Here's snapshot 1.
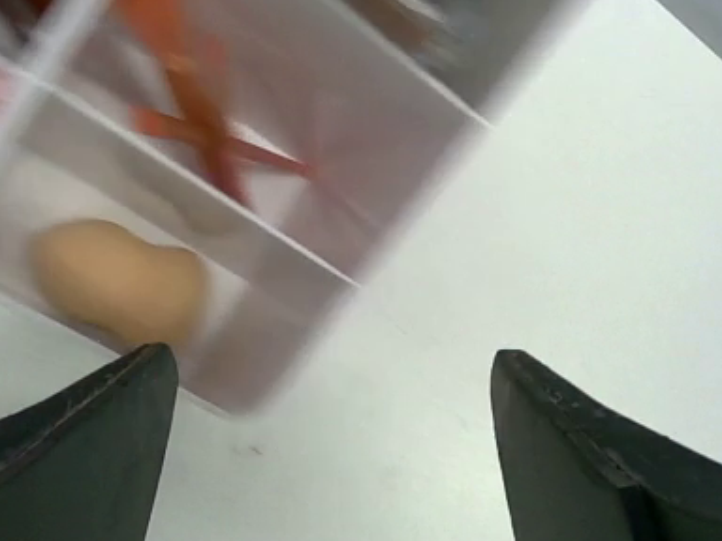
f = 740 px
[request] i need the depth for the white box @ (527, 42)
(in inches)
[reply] 7.5 inches
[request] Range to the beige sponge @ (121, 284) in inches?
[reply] 9.0 inches
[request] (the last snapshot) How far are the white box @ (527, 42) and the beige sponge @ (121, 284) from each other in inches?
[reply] 5.5 inches
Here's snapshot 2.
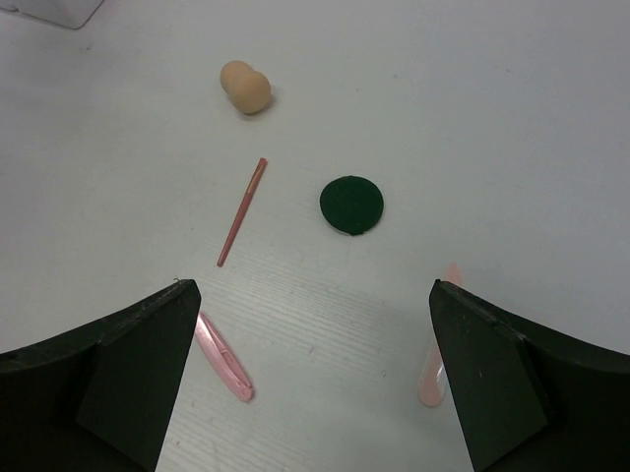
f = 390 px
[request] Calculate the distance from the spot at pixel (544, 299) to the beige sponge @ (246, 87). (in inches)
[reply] 11.6 inches
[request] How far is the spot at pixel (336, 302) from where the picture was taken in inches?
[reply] 11.6 inches
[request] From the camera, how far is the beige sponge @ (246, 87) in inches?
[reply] 13.3 inches
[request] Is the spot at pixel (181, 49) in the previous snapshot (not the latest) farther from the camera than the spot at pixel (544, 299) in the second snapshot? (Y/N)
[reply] N
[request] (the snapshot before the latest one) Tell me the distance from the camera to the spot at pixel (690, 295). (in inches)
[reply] 15.0 inches
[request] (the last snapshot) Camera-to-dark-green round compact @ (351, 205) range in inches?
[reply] 12.4 inches
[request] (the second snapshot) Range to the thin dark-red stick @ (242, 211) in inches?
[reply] 12.9 inches
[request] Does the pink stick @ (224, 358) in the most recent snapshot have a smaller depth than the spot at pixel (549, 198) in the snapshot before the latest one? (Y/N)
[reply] Y
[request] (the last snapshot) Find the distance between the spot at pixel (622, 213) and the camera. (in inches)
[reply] 11.8 inches
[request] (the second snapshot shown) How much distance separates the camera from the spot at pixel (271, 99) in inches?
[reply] 14.6 inches
